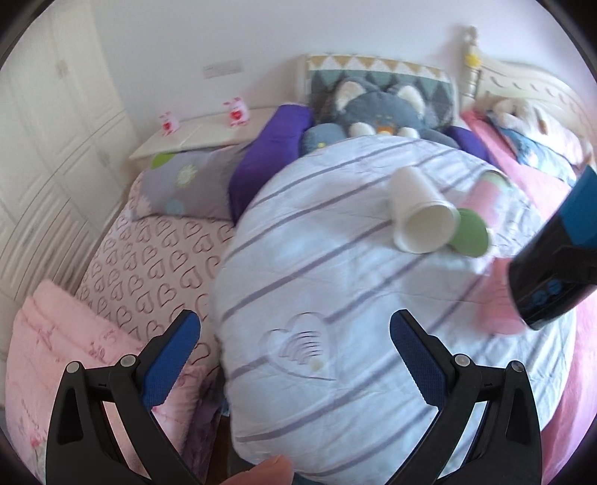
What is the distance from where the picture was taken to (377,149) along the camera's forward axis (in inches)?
14.42

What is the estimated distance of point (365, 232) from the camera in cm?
26.2

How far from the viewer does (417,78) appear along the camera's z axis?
69.9 cm

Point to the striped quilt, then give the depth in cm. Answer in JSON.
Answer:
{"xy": [336, 299], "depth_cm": 21.8}

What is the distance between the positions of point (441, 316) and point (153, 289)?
0.90 metres

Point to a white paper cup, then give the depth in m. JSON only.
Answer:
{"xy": [418, 213], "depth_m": 0.208}

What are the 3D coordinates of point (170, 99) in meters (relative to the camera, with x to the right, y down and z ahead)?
(-0.830, -0.995, 1.161)

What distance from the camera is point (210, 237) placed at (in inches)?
34.13

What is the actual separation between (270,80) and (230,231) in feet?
2.82

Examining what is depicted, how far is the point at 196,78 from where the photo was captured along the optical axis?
3.407ft

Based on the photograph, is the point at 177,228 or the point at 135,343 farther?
the point at 177,228

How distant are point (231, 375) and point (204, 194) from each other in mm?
833

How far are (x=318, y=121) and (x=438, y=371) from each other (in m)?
1.03

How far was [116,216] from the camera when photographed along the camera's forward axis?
140.8cm

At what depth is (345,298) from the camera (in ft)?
0.71

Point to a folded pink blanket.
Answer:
[74, 354]

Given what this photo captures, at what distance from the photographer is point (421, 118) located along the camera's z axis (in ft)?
2.37

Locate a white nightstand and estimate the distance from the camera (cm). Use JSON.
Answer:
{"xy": [197, 134], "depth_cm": 109.5}

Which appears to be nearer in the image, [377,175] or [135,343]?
[377,175]

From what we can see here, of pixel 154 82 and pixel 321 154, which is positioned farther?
pixel 154 82

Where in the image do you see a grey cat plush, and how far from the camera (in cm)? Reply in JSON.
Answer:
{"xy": [377, 112], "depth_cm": 73.1}

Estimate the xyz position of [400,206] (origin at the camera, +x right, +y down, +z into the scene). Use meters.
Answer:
(0.112, -0.041, 0.220)
